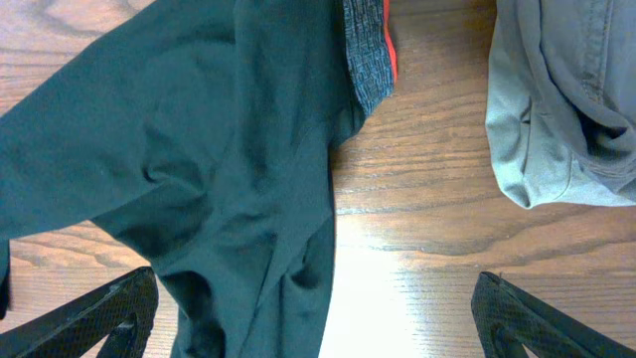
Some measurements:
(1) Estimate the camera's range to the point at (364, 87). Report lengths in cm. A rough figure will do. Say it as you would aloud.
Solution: twenty-two centimetres
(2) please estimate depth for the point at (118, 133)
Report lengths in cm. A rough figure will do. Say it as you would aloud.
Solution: twenty-nine centimetres
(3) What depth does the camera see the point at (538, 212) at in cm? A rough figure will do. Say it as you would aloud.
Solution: twenty-three centimetres
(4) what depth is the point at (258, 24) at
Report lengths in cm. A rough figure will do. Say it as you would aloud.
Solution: twenty-four centimetres
